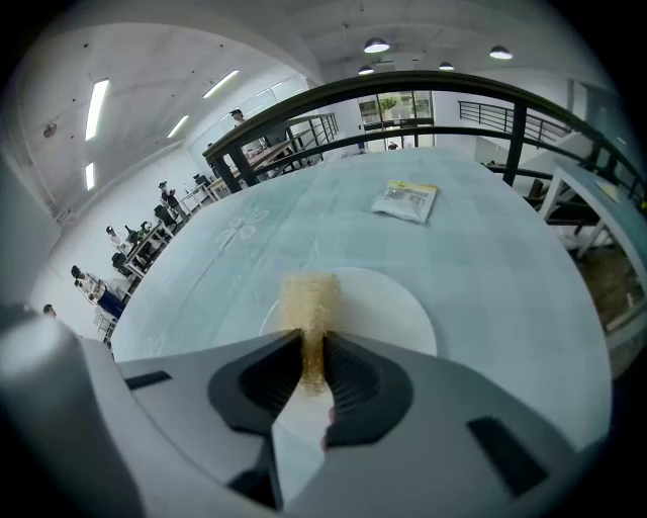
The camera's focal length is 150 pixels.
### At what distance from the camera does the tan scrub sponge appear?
0.110 metres

